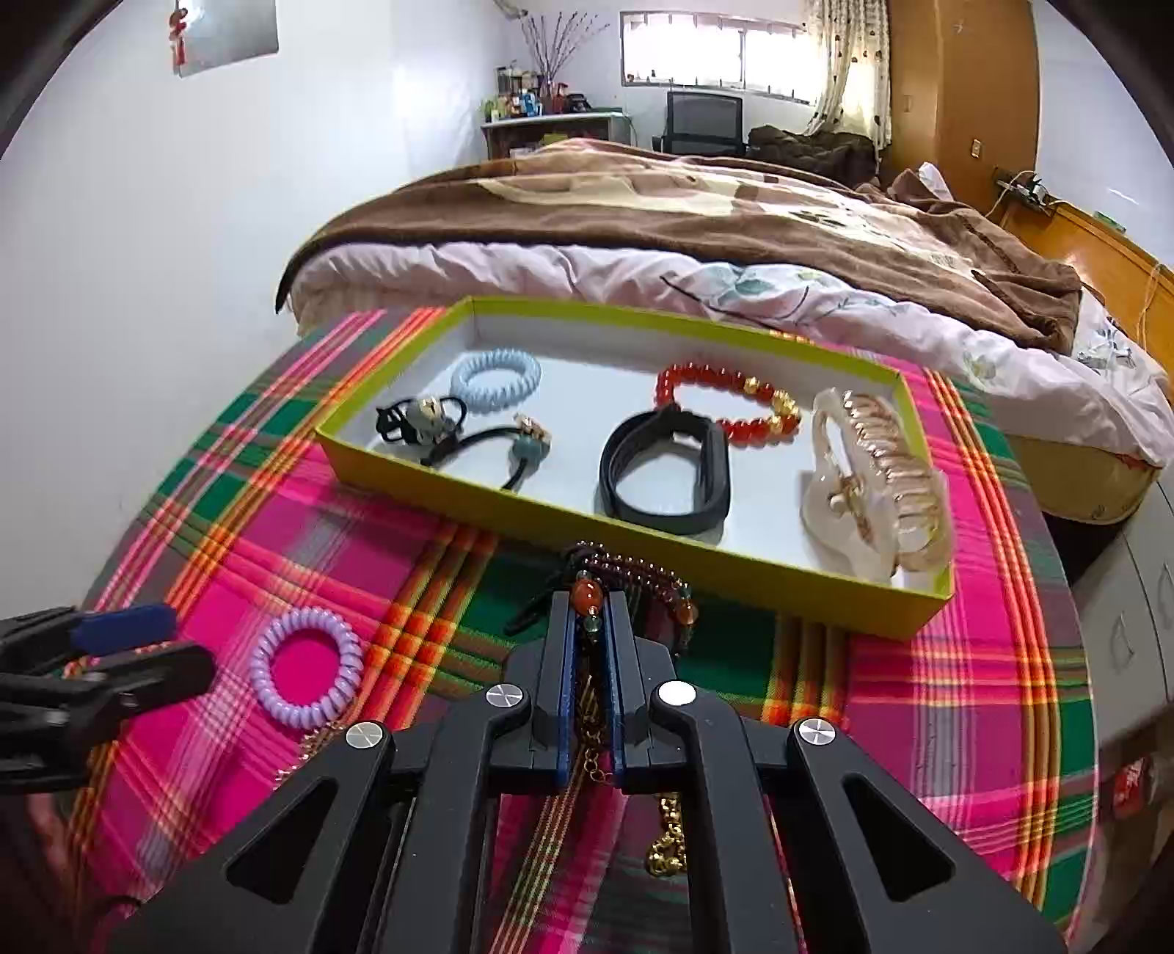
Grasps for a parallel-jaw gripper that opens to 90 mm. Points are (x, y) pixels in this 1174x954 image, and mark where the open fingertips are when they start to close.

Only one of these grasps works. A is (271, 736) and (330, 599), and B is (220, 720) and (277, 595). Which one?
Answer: A

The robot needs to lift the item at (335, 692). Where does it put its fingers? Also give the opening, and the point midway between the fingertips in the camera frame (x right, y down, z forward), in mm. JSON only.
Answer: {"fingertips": [[266, 742], [354, 595]], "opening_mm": 74, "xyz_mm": [-107, 68, 142]}

